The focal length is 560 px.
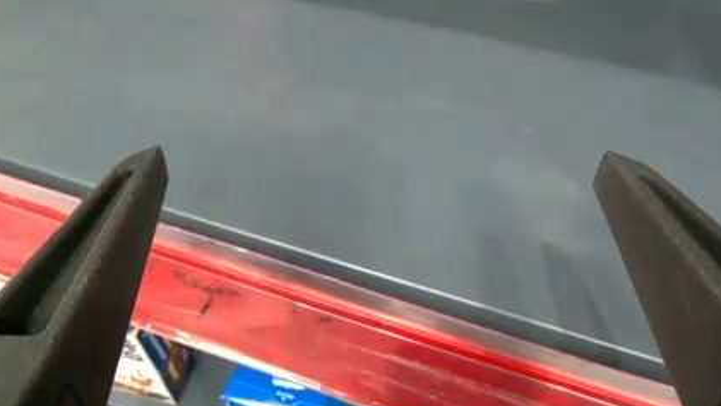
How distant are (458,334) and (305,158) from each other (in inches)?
3.73

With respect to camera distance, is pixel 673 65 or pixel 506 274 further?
pixel 673 65

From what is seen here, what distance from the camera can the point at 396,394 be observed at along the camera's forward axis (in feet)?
0.66

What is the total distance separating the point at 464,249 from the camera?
0.691 feet

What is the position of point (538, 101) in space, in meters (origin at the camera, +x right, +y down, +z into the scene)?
(0.083, -0.047, 0.263)

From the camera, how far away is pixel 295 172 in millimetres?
229

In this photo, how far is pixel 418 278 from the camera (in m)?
0.20

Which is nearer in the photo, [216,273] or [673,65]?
[216,273]

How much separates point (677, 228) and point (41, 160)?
0.744 feet

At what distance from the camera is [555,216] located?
0.22 meters

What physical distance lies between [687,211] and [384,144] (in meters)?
0.15

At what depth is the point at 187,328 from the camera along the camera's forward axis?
21.4 cm

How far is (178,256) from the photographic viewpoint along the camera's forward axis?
208 millimetres

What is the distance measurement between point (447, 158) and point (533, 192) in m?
0.04

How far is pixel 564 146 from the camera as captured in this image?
0.807 ft

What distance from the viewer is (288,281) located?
7.91 inches

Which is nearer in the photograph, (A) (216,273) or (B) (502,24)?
(A) (216,273)

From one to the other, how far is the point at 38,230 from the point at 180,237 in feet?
0.21

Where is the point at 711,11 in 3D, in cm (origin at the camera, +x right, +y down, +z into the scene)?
(19.8, -10.9, 31.8)

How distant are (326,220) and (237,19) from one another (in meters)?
0.14

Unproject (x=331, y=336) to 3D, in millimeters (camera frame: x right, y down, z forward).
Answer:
(-11, 48, 201)
